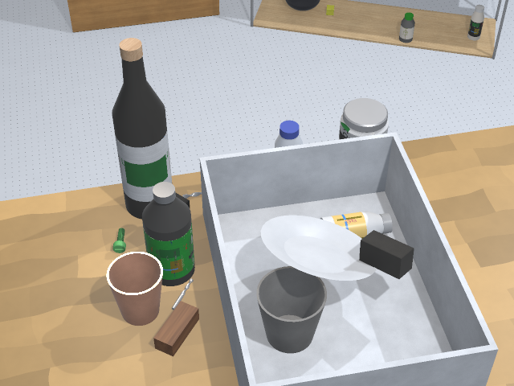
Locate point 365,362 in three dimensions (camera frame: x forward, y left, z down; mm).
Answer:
(1159, -145, 226)

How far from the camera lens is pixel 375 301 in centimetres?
123.1

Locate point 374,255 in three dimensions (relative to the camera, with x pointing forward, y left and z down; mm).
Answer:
(1163, -157, 83)

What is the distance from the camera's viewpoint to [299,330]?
1118 mm

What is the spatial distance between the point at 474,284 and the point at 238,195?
0.372m

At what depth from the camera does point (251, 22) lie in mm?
3086

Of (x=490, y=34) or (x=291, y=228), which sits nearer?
(x=291, y=228)

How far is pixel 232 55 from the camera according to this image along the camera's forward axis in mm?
2981

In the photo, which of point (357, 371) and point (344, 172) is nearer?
point (357, 371)

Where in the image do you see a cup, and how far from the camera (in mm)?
(291,303), 1196 mm

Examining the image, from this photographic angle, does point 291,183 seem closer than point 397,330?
No

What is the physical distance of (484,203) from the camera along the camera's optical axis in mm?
1374

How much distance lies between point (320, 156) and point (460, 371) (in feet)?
1.313

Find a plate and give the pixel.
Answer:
[316, 247]

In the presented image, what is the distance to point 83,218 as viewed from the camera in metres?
1.348

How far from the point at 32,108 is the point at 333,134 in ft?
3.156

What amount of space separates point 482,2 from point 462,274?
232.6 centimetres

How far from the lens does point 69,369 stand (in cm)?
115.3

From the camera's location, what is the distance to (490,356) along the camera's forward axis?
1042 mm
